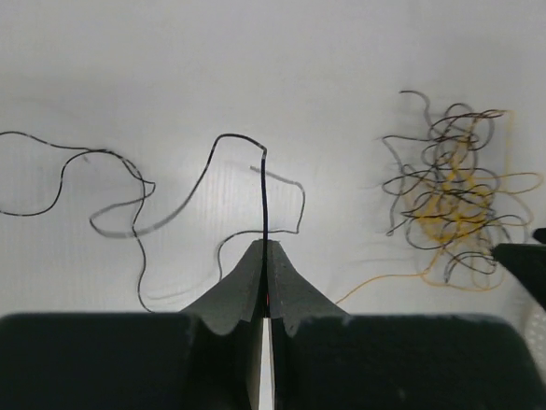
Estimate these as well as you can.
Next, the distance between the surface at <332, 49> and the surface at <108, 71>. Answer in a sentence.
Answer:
A string stretched from the surface at <332, 49> to the surface at <108, 71> would measure 0.20 meters.
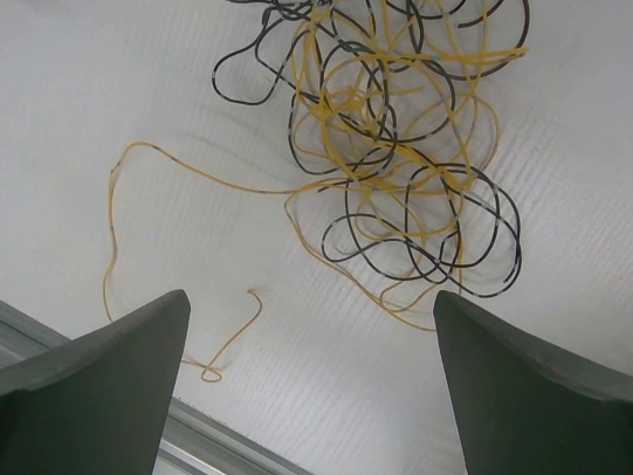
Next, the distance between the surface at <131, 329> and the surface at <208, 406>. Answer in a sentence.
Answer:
A string stretched from the surface at <131, 329> to the surface at <208, 406> would measure 0.24 meters.
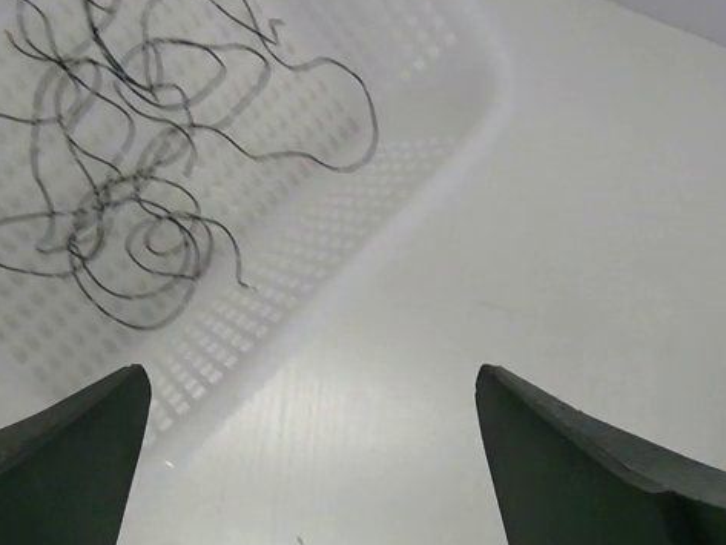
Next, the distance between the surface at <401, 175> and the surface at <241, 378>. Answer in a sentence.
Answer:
A string stretched from the surface at <401, 175> to the surface at <241, 378> would measure 0.14 meters.
